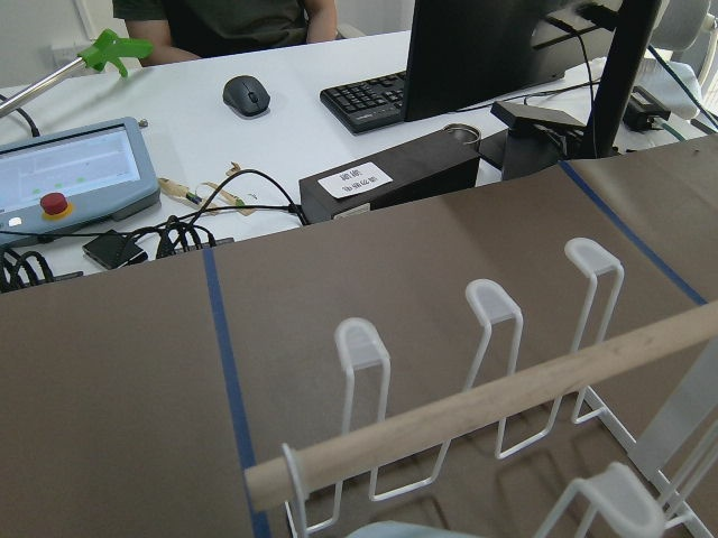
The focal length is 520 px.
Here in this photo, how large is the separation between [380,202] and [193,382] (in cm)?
32.2

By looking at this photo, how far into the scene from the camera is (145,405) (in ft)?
1.24

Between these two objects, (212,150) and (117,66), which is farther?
(117,66)

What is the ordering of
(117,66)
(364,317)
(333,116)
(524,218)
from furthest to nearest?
(117,66) → (333,116) → (524,218) → (364,317)

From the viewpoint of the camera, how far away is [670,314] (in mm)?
440

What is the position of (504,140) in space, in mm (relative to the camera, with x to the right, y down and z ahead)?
(225, -198, 812)

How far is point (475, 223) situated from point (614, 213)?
0.479 ft

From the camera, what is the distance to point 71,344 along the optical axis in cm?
41.7

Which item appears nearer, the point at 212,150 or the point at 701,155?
the point at 701,155

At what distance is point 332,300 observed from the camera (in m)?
0.45

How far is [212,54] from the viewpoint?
126.2cm

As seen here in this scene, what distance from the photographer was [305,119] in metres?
0.87

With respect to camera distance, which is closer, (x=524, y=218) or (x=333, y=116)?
(x=524, y=218)

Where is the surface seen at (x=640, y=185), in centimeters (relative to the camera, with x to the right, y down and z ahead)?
(30.6, -9.0, 56.7)

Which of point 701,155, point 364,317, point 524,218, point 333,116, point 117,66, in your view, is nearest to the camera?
point 364,317

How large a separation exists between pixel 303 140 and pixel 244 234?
23.4cm

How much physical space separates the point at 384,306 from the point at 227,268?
0.494 feet

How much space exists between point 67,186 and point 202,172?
0.581ft

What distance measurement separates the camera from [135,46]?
37.10 inches

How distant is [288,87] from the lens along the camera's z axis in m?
0.96

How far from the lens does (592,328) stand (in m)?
0.43

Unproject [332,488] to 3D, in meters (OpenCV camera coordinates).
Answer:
(-0.018, 0.142, 0.334)

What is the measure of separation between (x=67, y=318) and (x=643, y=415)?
0.46 m
